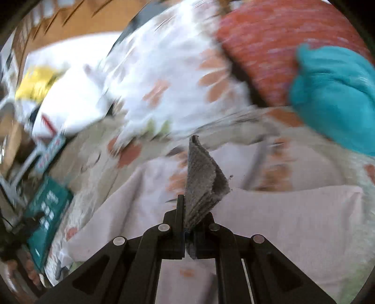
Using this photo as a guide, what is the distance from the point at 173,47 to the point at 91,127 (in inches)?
21.38

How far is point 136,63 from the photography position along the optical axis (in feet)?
1.035

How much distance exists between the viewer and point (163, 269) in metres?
0.170

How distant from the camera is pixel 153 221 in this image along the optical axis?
9.35 inches

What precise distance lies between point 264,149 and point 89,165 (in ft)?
1.709

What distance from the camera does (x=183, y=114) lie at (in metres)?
0.344

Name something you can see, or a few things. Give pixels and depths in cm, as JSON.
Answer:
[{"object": "pale pink garment", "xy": [281, 220], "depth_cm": 15.5}]

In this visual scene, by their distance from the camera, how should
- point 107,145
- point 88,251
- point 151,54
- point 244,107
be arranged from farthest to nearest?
point 107,145
point 244,107
point 151,54
point 88,251

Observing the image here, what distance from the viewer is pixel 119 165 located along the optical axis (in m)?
0.378

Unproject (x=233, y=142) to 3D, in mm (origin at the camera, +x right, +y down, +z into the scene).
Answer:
(103, -41, 295)

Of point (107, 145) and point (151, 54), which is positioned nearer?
point (151, 54)

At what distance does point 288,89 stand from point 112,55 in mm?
563

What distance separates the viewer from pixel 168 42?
0.257 m

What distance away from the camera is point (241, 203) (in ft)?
0.649

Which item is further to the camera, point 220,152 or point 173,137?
point 173,137

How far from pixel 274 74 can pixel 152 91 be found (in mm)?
344

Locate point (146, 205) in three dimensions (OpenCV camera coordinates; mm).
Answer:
(-76, 87, 268)

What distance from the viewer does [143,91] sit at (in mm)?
348
